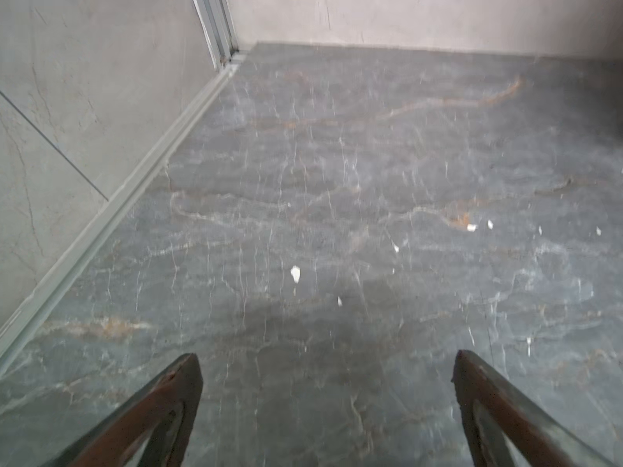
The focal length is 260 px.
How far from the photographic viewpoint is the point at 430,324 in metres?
0.150

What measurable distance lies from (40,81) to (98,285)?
0.550 ft

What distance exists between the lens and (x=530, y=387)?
0.130 meters

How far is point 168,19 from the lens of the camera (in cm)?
31.9

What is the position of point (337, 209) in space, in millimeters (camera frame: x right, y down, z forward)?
(20, -17, 199)

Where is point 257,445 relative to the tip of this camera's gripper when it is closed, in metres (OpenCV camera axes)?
(-0.031, 0.047, 0.033)

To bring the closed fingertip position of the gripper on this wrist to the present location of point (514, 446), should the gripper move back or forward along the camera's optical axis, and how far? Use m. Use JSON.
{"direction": "back", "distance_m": 0.036}

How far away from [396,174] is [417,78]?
153mm

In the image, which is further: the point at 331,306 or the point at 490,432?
the point at 331,306

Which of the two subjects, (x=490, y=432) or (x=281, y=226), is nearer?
(x=490, y=432)

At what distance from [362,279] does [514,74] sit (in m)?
0.305

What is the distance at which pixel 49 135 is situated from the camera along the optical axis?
8.99 inches

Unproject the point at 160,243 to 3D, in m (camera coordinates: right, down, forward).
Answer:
(-0.110, 0.007, 0.199)

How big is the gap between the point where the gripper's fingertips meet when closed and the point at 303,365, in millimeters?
54

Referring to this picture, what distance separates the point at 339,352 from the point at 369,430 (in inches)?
1.40

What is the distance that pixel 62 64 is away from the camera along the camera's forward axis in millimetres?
230

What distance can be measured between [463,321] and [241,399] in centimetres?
12.9

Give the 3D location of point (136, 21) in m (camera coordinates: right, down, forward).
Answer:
(-0.188, -0.214, 0.285)

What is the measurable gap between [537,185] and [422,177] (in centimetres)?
8.8

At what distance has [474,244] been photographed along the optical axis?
0.175 metres

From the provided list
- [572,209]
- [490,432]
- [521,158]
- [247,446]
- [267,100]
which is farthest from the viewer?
[267,100]

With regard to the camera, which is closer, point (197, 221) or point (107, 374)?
point (107, 374)

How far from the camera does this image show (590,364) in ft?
0.433

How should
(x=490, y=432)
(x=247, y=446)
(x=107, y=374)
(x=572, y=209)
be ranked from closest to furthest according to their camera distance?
(x=490, y=432)
(x=247, y=446)
(x=107, y=374)
(x=572, y=209)

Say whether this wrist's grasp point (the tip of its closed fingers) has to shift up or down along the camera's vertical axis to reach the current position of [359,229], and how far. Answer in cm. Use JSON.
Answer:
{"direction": "up", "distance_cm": 5.0}

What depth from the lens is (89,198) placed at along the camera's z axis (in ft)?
0.864

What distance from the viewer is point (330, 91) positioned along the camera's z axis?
290 millimetres
